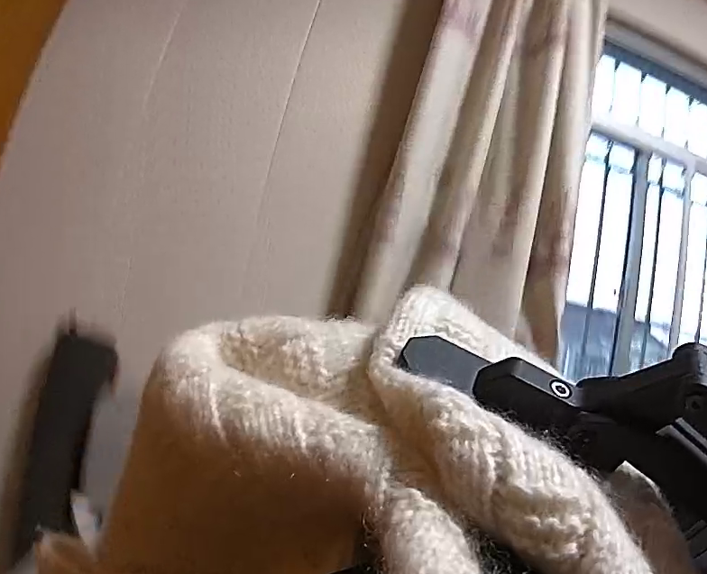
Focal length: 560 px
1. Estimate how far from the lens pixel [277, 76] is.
1.44 m
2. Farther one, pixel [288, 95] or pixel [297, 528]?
pixel [288, 95]
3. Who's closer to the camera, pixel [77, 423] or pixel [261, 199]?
pixel [77, 423]
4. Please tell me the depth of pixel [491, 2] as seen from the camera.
1.43 m
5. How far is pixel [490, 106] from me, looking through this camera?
1.34 m
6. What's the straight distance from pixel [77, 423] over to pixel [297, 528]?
1.20 m
